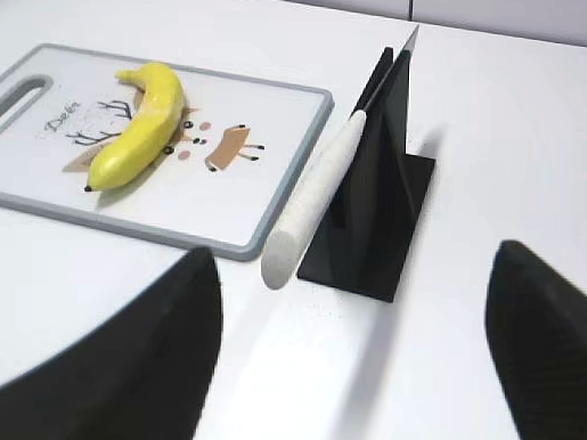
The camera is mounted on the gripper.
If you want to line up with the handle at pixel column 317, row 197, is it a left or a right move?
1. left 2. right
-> 1.
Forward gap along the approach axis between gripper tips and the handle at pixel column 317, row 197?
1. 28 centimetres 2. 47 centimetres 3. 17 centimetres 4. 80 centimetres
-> 3.
